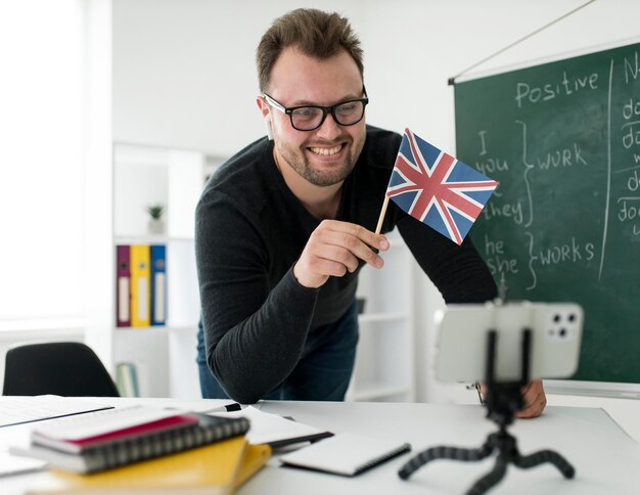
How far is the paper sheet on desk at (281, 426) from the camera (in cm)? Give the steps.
Edge pixels: (215, 412), (331, 434)
True span parallel to the image plane ≈ 19.4 cm
Apparent span = sqrt((331 - 215)^2 + (434 - 412)^2) = 118 px
Focal length ≈ 670 px
Depth = focal length * true span / apparent span = 670 * 19.4 / 118 = 110.2 cm
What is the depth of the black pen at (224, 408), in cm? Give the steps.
Edge pixels: (206, 412), (241, 406)
True span parallel to the image plane ≈ 7.1 cm
Apparent span = sqrt((241 - 206)^2 + (412 - 406)^2) = 36 px
Depth = focal length * true span / apparent span = 670 * 7.1 / 36 = 132.1 cm
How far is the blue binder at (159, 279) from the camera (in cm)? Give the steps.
Edge pixels: (157, 244), (159, 325)
True span parallel to the image plane ≈ 38.5 cm
Apparent span = sqrt((159 - 157)^2 + (325 - 244)^2) = 81 px
Depth = focal length * true span / apparent span = 670 * 38.5 / 81 = 318.5 cm
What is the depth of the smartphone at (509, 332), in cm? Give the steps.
Edge pixels: (434, 344), (581, 339)
True span parallel to the image plane ≈ 17.2 cm
Apparent span = sqrt((581 - 434)^2 + (344 - 339)^2) = 147 px
Depth = focal length * true span / apparent span = 670 * 17.2 / 147 = 78.4 cm
